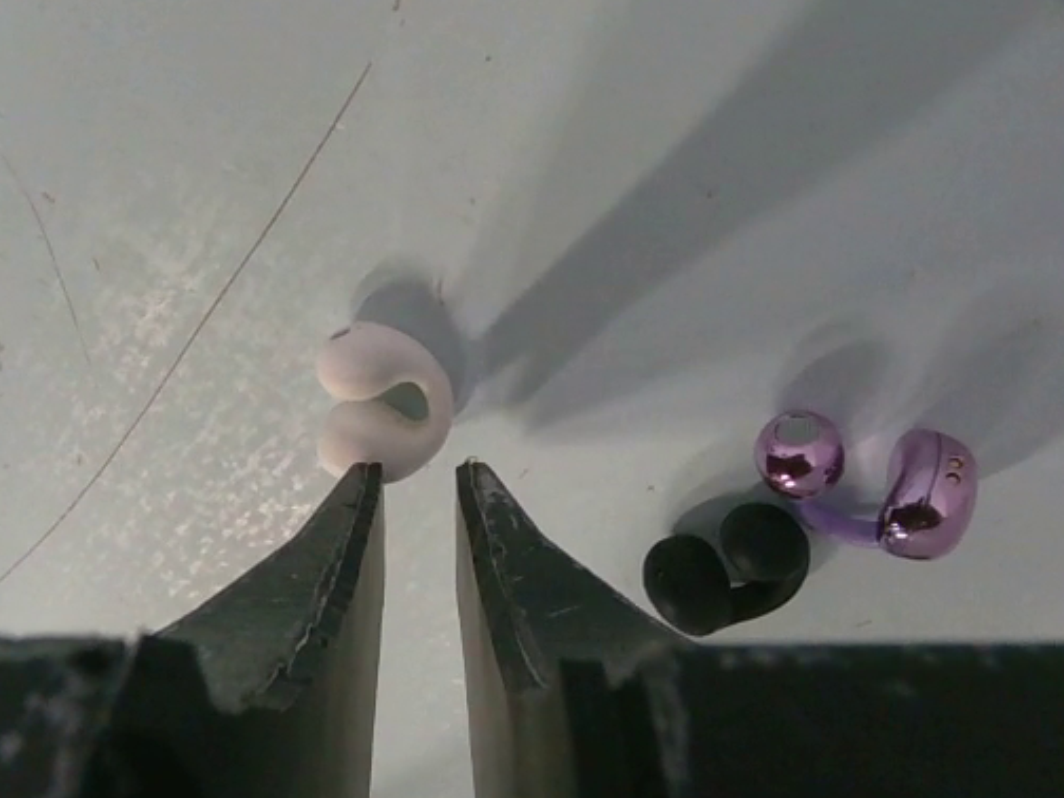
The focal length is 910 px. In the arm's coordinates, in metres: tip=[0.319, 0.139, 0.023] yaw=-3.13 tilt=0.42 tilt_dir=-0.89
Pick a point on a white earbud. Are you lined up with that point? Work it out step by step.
White earbud: at (368, 359)
Where the gripper would land: (428, 460)
Error right in the image ~ -0.011 m
Error up in the image ~ 0.017 m
Image right, in the arm's axes = (cos(yaw), sin(yaw)) = (cos(-3.13), sin(-3.13)) = (-1.000, -0.012)
Image up, in the arm's axes = (-sin(yaw), cos(yaw)) = (0.012, -1.000)
Move = error right * image right + error up * image up = -0.011 * (-1.000, -0.012) + 0.017 * (0.012, -1.000) = (0.011, -0.017) m
New position = tip + move = (0.319, 0.139) + (0.011, -0.017) = (0.330, 0.122) m
Length of the move = sqrt(0.011**2 + (-0.017)**2) = 0.02025 m
Lined up (within 0.02 m)? 0.02025 >= 0.02, so no
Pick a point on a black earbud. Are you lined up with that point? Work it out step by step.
Black earbud: at (754, 554)
Where the gripper would land: (428, 460)
Error right in the image ~ 0.054 m
Error up in the image ~ -0.007 m
Image right, in the arm's axes = (cos(yaw), sin(yaw)) = (cos(-3.13), sin(-3.13)) = (-1.000, -0.012)
Image up, in the arm's axes = (-sin(yaw), cos(yaw)) = (0.012, -1.000)
Move = error right * image right + error up * image up = 0.054 * (-1.000, -0.012) + (-0.007) * (0.012, -1.000) = (-0.054, 0.006) m
New position = tip + move = (0.319, 0.139) + (-0.054, 0.006) = (0.265, 0.145) m
Length of the move = sqrt((-0.054)**2 + 0.006**2) = 0.054 m
Lined up (within 0.02 m)? 0.054 >= 0.02, so no
